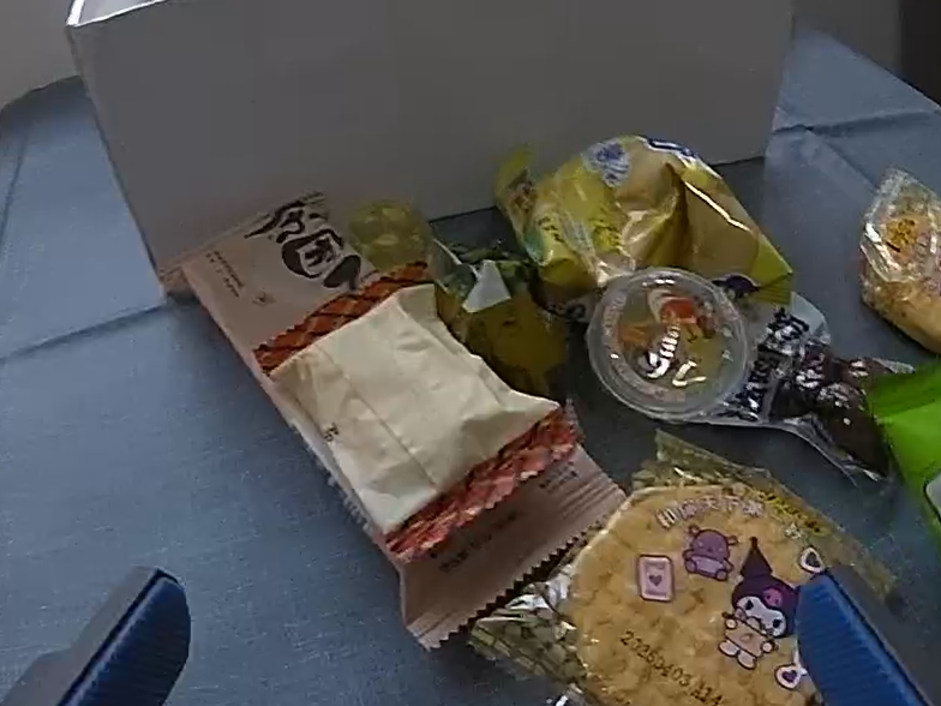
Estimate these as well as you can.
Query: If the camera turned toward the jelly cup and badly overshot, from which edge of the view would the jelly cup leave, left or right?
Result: left
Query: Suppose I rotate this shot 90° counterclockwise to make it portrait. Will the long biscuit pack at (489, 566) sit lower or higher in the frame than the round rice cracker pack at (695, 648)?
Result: lower
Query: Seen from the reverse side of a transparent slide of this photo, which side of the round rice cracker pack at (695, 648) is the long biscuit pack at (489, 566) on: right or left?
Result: right
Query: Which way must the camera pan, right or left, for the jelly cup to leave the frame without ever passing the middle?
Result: left
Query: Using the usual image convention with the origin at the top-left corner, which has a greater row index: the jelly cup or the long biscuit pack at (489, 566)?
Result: the long biscuit pack
